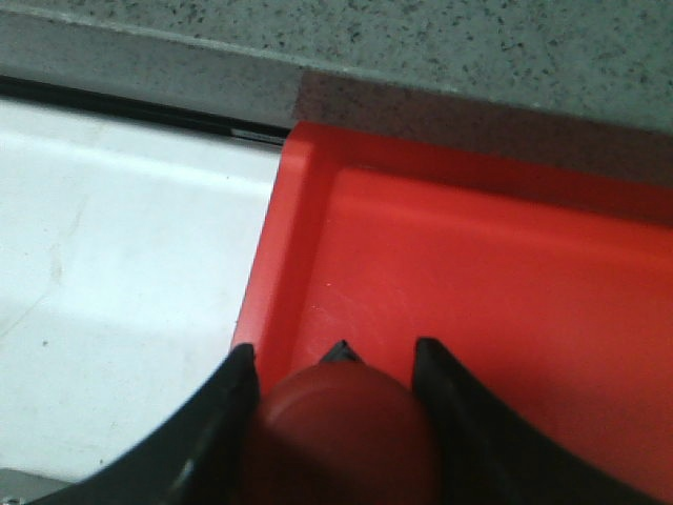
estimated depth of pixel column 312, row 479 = 8.4 centimetres.
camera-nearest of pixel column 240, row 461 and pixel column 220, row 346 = Pixel column 240, row 461.
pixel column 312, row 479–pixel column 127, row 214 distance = 21.4 centimetres.
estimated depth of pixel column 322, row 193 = 25.6 centimetres.
